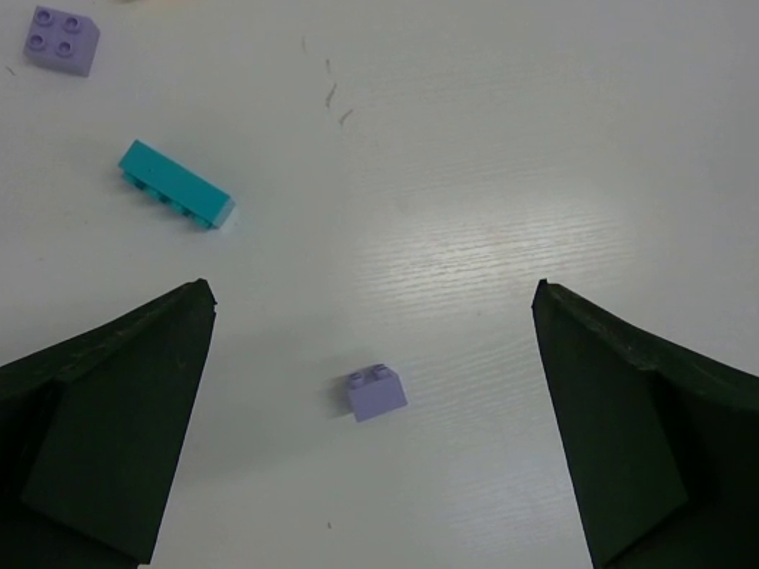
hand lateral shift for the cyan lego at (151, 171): left: 13.4 centimetres
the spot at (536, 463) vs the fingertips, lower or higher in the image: lower
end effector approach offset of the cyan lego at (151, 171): 15.2 centimetres
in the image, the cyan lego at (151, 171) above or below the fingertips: above
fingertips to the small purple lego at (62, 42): 29.6 centimetres
